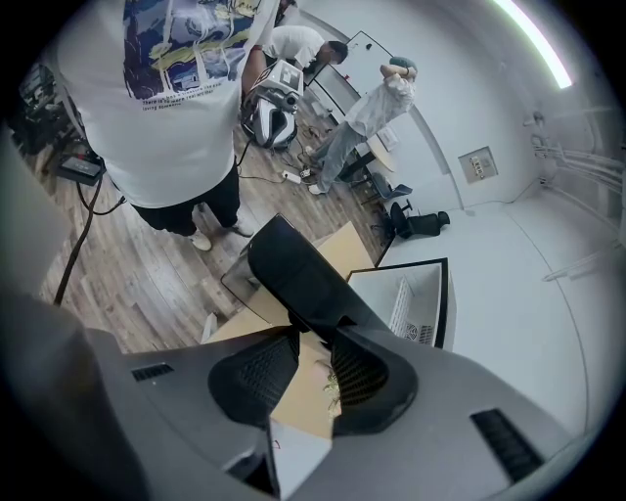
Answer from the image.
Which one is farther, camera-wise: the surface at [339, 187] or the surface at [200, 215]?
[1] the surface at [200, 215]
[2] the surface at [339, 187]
2

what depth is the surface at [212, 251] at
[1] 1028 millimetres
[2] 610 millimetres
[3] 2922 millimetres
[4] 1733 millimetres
1

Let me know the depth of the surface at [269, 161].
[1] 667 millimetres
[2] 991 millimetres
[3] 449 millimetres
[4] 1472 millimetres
4

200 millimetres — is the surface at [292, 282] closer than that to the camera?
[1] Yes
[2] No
1

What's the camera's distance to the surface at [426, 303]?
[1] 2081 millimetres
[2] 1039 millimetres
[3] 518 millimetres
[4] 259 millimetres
3

